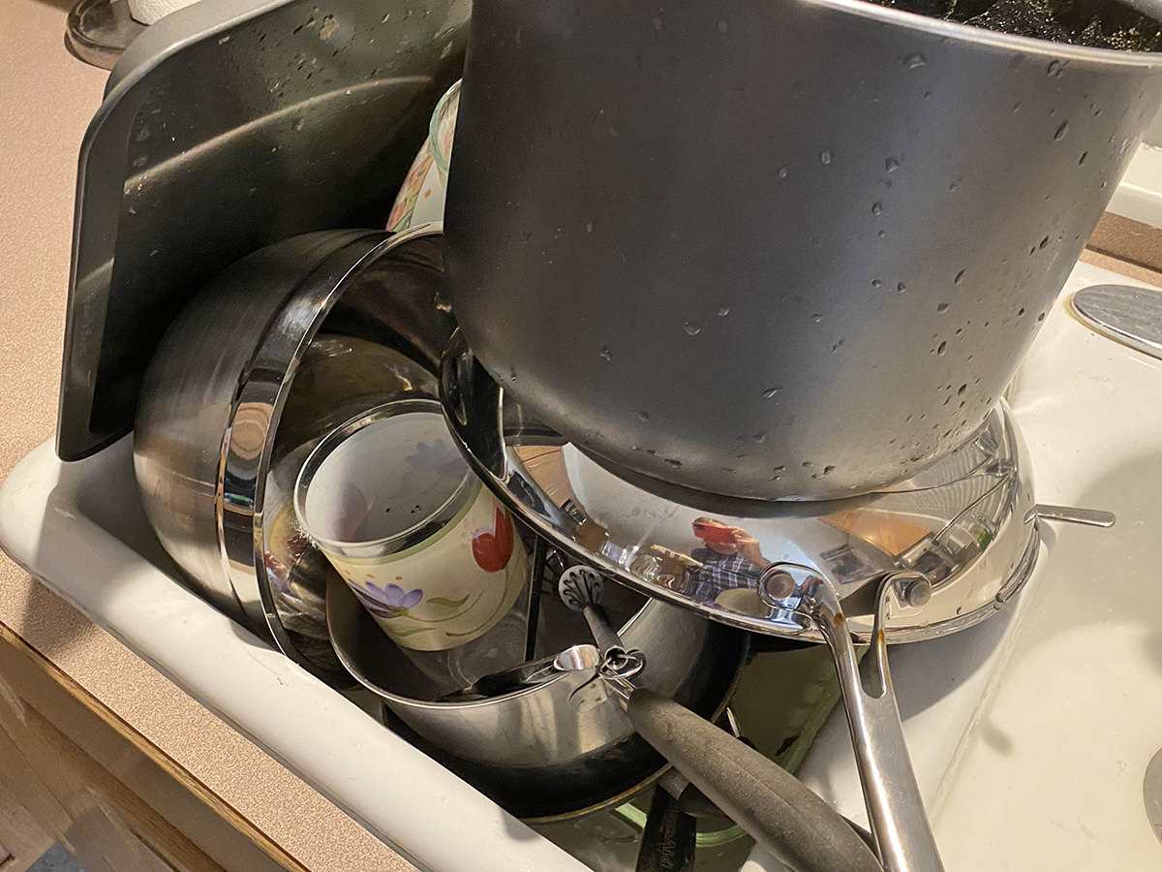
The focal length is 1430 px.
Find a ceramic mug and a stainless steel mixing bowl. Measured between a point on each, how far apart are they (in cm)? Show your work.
Ceramic mug: at (411, 527), depth ~ 66.4 cm
Stainless steel mixing bowl: at (277, 420), depth ~ 62.7 cm
Difference in the image plane ~ 7.3 cm
Depth difference = 66.4 - 62.7 = 3.7 cm
Total distance = sqrt(difference in the image plane**2 + depth difference**2) = sqrt(7.3**2 + 3.7**2) = 8.2 cm
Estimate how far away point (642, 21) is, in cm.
46.3
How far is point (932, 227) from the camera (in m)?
0.48
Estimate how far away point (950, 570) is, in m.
0.62
